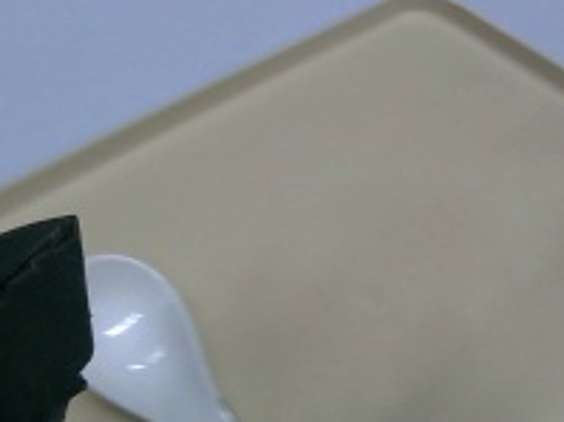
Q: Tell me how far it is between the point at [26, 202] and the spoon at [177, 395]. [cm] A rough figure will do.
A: Roughly 11 cm
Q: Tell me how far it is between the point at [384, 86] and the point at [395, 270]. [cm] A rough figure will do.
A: Roughly 12 cm
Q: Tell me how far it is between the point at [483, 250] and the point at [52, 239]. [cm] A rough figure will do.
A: Roughly 22 cm
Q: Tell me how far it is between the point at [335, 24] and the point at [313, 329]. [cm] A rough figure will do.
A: Roughly 19 cm
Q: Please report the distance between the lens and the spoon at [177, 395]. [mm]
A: Roughly 213 mm
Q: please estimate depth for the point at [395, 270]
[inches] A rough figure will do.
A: Roughly 10 in
